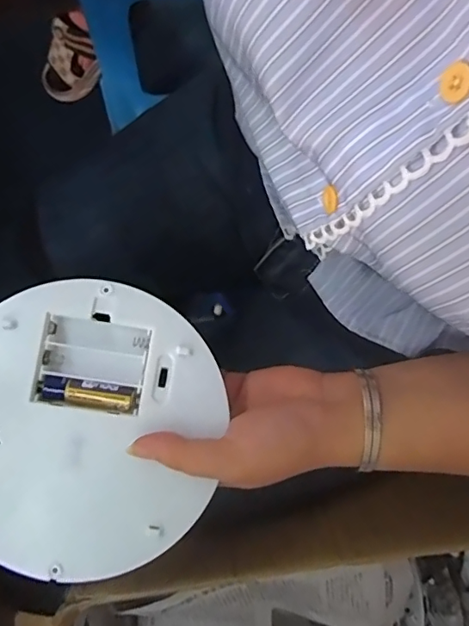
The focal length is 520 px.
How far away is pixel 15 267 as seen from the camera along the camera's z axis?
1032 mm

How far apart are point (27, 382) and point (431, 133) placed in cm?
22.5

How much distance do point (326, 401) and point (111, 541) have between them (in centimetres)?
13.3

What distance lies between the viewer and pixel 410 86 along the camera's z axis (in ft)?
0.605

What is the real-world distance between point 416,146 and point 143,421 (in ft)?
0.614

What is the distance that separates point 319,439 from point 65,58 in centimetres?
92.9

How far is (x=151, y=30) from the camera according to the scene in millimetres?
1159

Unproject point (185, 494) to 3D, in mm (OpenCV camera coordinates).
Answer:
(-26, 96, 278)

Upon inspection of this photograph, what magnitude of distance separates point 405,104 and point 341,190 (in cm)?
4.2

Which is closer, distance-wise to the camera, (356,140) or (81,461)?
(356,140)

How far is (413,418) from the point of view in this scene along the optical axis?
0.900 feet

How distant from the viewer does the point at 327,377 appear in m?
0.298

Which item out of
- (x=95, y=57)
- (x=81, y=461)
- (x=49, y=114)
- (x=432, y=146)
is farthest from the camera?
(x=49, y=114)

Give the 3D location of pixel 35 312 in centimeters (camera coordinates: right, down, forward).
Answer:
(-10.5, -0.1, 27.7)

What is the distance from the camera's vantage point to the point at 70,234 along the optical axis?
531 millimetres

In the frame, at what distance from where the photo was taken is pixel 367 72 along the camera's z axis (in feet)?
0.633

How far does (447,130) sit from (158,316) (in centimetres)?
17.0

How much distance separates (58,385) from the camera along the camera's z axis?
10.99 inches

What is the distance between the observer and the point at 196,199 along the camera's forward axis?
47.3 centimetres

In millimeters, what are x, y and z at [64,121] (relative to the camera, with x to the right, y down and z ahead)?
(-353, -398, 1074)

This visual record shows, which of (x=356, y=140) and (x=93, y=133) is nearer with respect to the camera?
(x=356, y=140)

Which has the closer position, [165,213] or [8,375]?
[8,375]

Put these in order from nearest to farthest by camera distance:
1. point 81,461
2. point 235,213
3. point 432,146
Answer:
point 432,146 → point 81,461 → point 235,213
